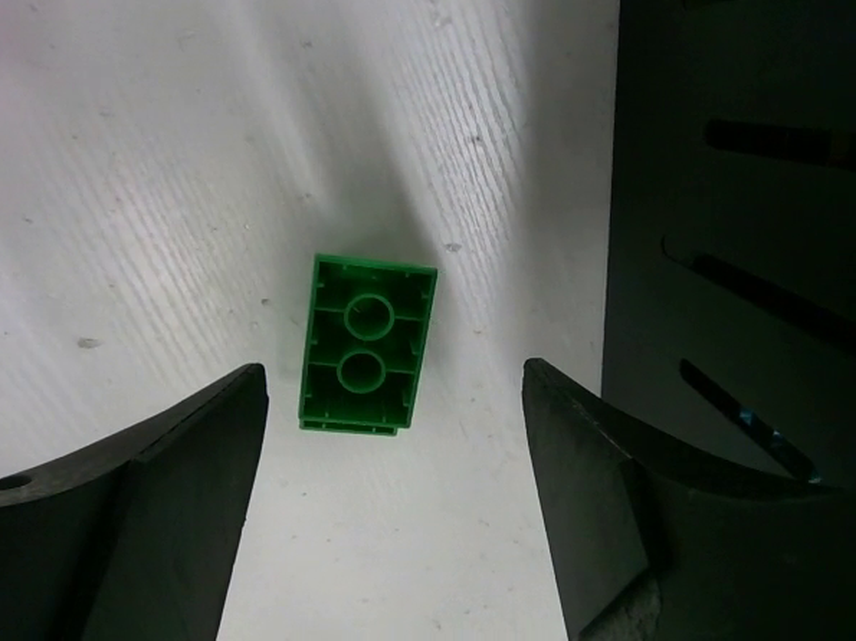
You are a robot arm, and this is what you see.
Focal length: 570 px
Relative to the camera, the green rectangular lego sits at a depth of 15 cm.
